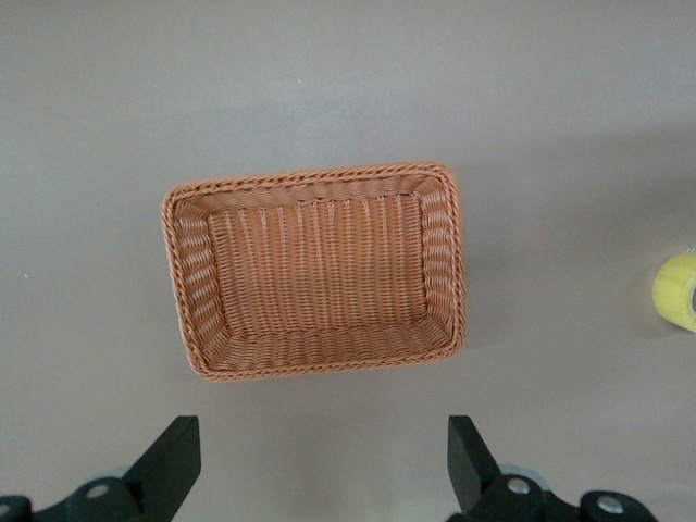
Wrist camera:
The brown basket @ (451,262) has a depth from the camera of 49.4 cm.
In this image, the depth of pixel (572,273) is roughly 56.5 cm.
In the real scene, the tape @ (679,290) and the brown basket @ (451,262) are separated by 30.9 cm, point to point.
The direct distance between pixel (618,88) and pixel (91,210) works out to 68.3 cm.
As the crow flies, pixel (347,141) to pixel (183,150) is 20.5 cm.
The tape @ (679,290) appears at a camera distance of 53.7 cm.
